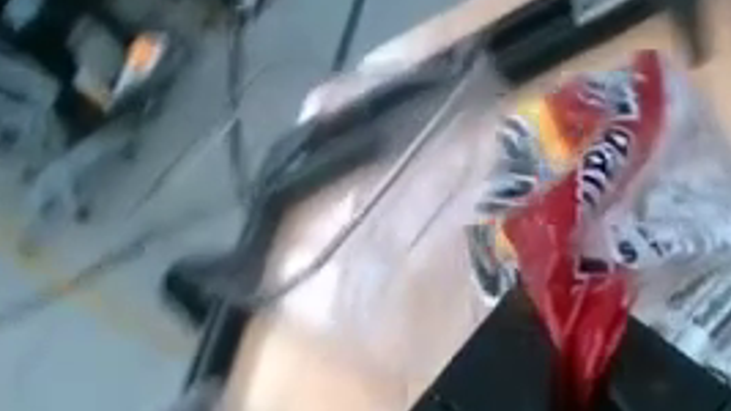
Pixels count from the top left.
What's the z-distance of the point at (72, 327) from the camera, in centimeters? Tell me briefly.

From the viewpoint of this photo, the point at (72, 327) is 318.5 cm away.

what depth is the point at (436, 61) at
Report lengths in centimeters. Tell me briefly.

The point at (436, 61) sits 66.8 cm from the camera.

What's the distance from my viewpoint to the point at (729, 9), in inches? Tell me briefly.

The point at (729, 9) appears at a camera distance of 19.7 in.

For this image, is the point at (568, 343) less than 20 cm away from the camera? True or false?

true

